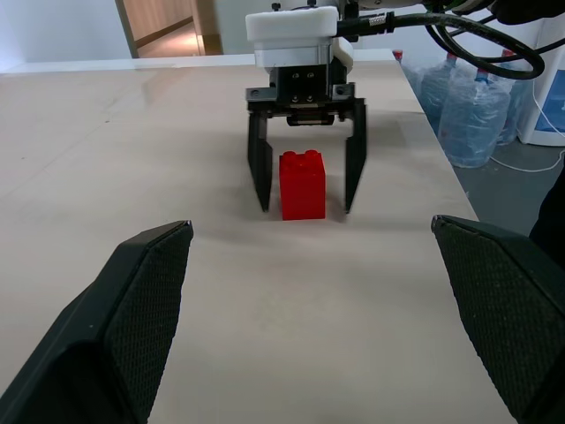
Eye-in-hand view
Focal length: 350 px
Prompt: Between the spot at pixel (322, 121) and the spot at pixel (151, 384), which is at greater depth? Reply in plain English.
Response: Of the spot at pixel (322, 121) and the spot at pixel (151, 384), the camera is farther from the spot at pixel (322, 121).

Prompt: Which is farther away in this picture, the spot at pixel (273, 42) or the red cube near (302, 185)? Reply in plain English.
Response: Of the spot at pixel (273, 42) and the red cube near (302, 185), the camera is farther from the red cube near (302, 185).

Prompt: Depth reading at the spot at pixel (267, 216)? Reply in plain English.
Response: Looking through the camera, the spot at pixel (267, 216) is about 26.4 centimetres away.

